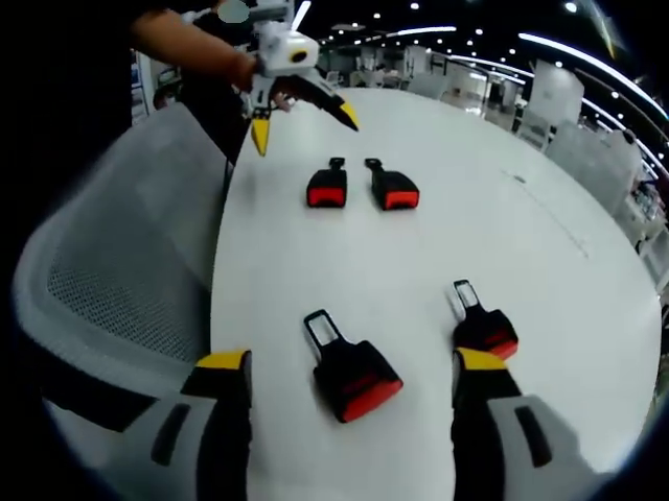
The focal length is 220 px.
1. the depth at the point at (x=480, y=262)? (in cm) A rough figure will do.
Around 22cm.
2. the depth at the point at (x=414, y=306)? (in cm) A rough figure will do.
Around 19cm.
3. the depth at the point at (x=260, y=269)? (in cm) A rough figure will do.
Around 22cm.
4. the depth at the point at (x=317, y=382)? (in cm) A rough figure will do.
Around 15cm.
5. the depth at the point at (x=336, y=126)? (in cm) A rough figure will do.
Around 54cm.
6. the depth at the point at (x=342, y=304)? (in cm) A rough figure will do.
Around 19cm.
